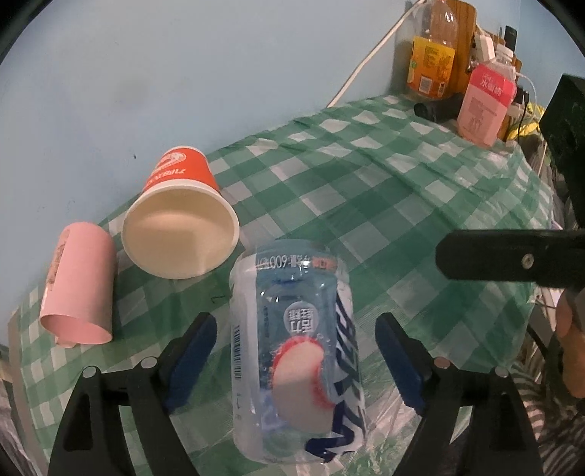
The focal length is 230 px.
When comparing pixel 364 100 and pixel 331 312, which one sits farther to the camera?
pixel 364 100

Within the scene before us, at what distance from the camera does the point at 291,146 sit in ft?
0.905

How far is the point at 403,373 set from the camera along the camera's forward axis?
7.1 cm

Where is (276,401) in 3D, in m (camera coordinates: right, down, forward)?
(-0.007, 0.066, 0.078)

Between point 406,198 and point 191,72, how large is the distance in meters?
0.274

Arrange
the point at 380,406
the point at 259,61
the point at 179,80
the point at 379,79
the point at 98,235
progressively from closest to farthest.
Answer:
the point at 380,406, the point at 98,235, the point at 179,80, the point at 259,61, the point at 379,79

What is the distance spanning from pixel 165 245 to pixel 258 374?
0.444 feet

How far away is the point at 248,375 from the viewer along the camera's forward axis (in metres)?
0.086

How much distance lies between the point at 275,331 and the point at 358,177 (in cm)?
19.7

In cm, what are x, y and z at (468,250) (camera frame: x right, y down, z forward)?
(6.7, 0.4, 7.0)

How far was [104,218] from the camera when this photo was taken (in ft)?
0.775

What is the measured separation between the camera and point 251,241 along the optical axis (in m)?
0.200

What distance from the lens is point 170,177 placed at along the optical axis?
14.0 centimetres

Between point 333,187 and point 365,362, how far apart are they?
16.6cm

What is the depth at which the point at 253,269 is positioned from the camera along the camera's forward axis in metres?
0.108

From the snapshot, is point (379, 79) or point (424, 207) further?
point (379, 79)

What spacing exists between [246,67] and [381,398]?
35.6 cm

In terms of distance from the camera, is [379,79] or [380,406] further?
[379,79]

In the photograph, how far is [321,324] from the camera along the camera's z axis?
0.096 m

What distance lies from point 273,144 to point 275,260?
0.215 m

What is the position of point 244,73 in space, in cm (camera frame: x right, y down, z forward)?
(-5.9, -20.6, 23.3)

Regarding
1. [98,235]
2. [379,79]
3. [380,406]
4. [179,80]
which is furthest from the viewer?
[379,79]

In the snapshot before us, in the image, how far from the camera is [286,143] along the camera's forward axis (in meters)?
0.279
